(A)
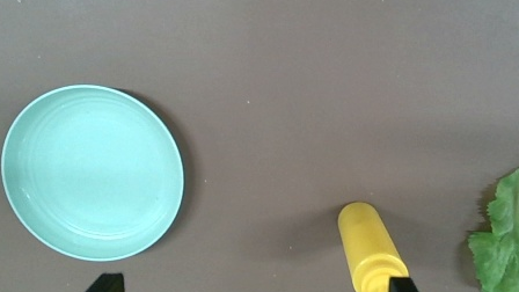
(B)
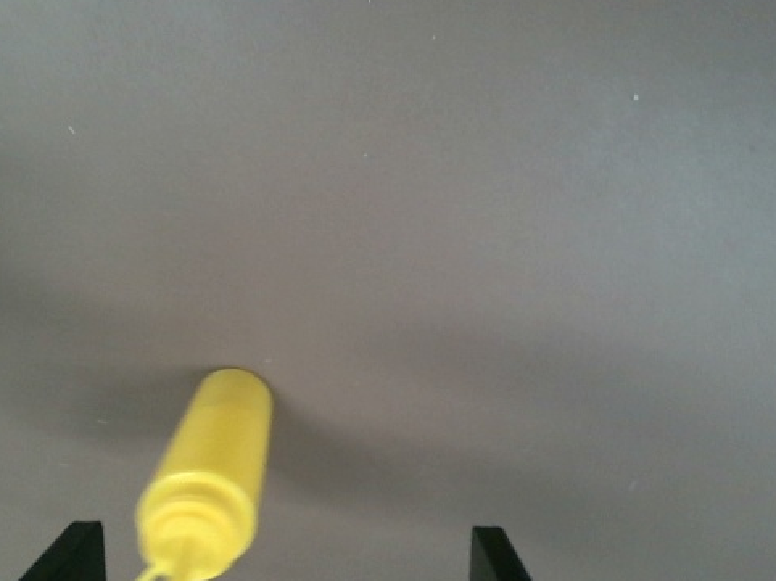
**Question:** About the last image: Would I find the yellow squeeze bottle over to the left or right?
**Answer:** Left.

